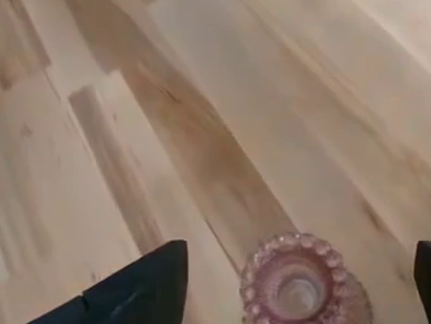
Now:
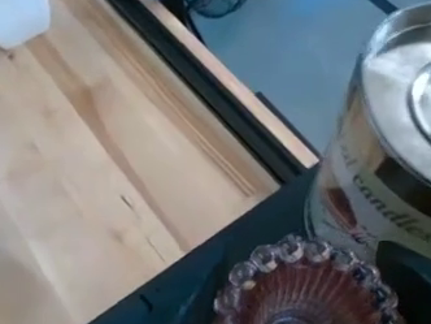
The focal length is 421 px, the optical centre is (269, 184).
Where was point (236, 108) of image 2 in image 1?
out of view
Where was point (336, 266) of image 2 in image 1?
moved
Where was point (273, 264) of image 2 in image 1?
moved
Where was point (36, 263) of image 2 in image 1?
[387, 33]
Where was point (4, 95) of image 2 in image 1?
out of view
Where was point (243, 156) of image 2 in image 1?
out of view
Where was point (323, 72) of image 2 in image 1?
out of view
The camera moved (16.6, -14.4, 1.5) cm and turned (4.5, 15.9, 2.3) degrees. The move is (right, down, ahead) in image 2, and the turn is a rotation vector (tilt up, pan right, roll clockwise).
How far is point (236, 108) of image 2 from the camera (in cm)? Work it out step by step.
Match in image 1: out of view, so can't triangulate
Estimated depth ≈ 38.0 cm
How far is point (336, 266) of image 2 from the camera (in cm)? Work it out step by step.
Match in image 1: it moved, so can't triangulate
Estimated depth ≈ 8.9 cm
